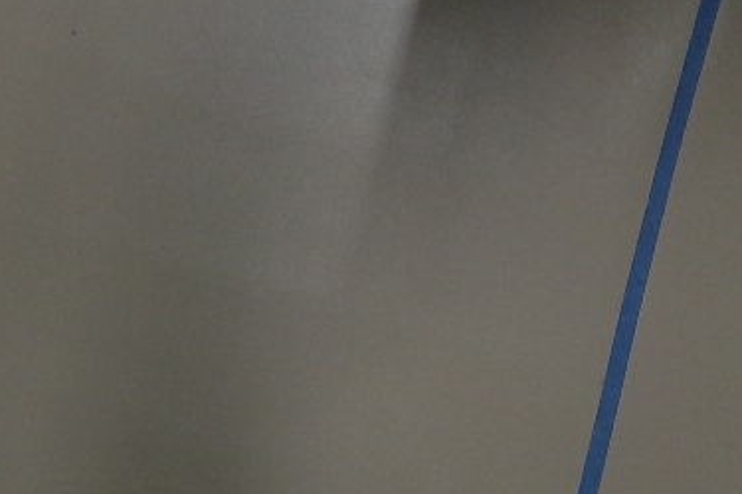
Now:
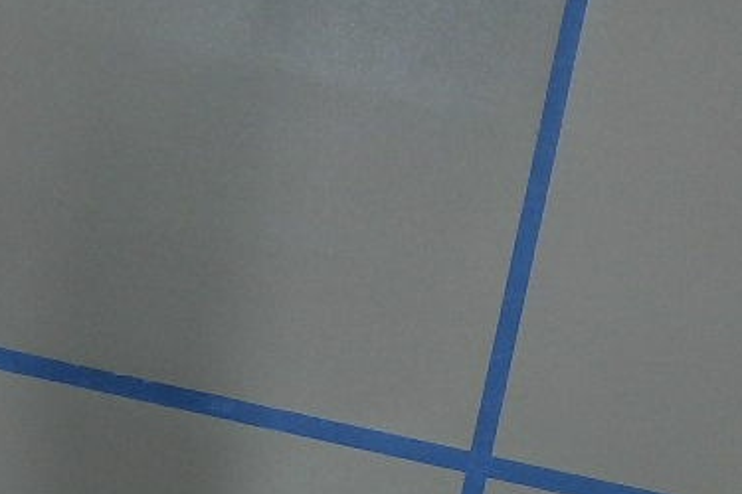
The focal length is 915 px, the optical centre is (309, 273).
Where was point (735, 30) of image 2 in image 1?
out of view
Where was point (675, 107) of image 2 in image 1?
[728, 361]
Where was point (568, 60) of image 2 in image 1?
[631, 313]
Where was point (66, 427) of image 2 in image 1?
out of view
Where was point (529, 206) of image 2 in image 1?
[592, 448]
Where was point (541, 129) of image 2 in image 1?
[604, 376]
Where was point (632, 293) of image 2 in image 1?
out of view
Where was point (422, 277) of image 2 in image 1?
out of view
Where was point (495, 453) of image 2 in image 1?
out of view
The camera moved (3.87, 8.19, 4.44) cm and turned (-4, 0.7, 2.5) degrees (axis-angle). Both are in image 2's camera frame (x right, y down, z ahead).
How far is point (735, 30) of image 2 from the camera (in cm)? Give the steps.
In image 1: out of view, so can't triangulate
Depth by eye ~ 43.7 cm
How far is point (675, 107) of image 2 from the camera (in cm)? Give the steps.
In image 1: (728, 361)
Lens distortion: small
Corrected for the turn = (728, 361) rotated by (4, -0.7, -2.5) degrees = (715, 279)
Parallax in y = 279 - 107 = 172 px
Pixels from centre = 279 - 273 = 6 px
Depth = (focal length * move down - pixels from centre * move ahead) / parallax = (915 * 8.19 - 6 * 4.44) / 172 = (7493.85 - 26.64) / 172 = 7467.21 / 172 = 43.4 cm
